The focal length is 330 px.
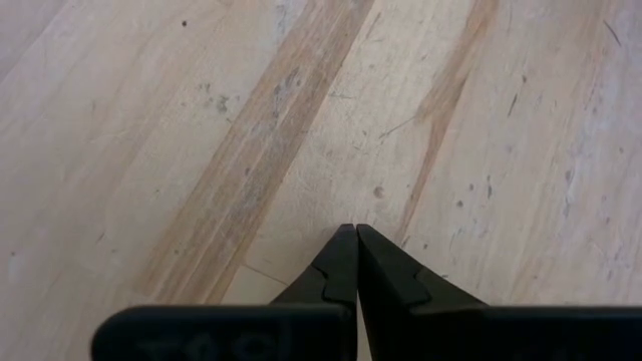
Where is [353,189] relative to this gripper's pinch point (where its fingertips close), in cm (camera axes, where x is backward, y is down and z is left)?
(-0.4, -1.6, 0.0)

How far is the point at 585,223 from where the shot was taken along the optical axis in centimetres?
12.6

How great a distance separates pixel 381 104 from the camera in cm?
12.0

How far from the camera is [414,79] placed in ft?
0.408

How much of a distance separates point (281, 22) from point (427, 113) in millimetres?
65

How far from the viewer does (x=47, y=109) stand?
0.102m

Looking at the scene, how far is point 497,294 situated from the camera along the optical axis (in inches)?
4.55

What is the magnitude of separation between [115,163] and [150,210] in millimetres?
19

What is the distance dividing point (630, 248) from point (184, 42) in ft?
0.614

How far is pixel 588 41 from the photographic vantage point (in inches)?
5.46

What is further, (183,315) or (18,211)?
(18,211)

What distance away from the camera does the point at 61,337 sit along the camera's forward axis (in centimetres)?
9.2

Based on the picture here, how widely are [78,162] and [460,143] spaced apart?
13.2 centimetres

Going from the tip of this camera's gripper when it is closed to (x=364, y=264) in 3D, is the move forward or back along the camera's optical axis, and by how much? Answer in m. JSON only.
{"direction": "back", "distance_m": 0.026}

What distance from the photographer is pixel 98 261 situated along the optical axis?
0.097 meters

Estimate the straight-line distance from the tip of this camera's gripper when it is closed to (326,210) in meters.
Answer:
0.013

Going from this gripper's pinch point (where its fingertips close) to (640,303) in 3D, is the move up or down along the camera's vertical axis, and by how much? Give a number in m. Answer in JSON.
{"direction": "down", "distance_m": 0.028}

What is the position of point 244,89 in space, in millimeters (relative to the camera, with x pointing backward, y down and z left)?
(-113, -33, 27)

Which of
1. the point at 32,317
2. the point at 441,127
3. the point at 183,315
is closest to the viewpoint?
the point at 183,315

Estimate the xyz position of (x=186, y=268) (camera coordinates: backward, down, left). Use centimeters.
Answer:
(-10.0, 2.7, 4.2)

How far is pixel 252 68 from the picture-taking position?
0.378 feet

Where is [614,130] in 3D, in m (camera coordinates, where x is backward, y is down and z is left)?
(-0.134, -0.022, -0.123)

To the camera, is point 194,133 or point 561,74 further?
point 561,74

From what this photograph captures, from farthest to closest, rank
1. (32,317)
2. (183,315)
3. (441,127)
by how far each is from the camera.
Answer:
1. (441,127)
2. (32,317)
3. (183,315)

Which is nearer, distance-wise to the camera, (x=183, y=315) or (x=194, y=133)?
(x=183, y=315)

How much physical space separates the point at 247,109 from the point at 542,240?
0.120 metres

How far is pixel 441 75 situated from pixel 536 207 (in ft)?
0.205
